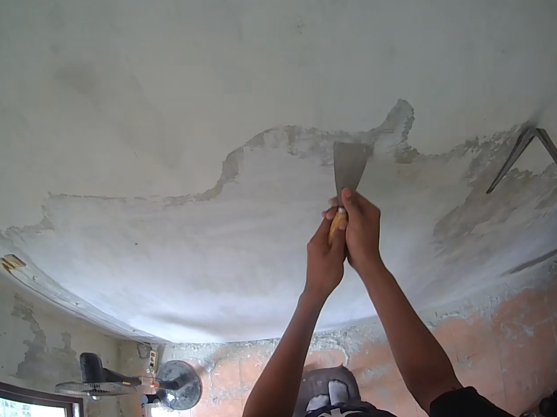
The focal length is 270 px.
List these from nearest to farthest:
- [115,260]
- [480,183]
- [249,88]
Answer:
[249,88]
[480,183]
[115,260]

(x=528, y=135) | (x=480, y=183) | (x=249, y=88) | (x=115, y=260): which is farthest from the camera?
(x=115, y=260)

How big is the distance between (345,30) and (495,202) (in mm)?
674

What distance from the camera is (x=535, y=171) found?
494mm

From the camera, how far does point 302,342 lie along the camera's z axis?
0.386m

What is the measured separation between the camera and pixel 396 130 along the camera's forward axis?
38.6 cm

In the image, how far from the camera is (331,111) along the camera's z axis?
0.356 meters

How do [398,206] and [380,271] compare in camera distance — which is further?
[398,206]

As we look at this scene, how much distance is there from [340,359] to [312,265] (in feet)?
5.108

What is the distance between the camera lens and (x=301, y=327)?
15.12 inches

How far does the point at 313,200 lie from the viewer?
0.512m

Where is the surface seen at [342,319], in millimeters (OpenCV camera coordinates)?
(363, 642, 1455)

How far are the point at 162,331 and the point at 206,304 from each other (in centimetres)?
67.3

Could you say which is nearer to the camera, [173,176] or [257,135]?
[257,135]

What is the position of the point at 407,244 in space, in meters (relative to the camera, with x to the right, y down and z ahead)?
(0.379, 0.106, 0.736)

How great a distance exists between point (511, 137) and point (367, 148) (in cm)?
33.4

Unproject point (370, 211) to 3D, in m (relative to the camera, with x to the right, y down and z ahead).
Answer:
(0.139, 0.004, 0.396)

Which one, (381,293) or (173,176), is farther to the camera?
(173,176)

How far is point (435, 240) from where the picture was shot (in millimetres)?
737

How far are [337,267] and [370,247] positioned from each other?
2.26 inches

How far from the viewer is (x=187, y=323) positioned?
3.995ft

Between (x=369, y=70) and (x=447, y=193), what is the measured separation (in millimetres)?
391

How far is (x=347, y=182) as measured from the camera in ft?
1.343
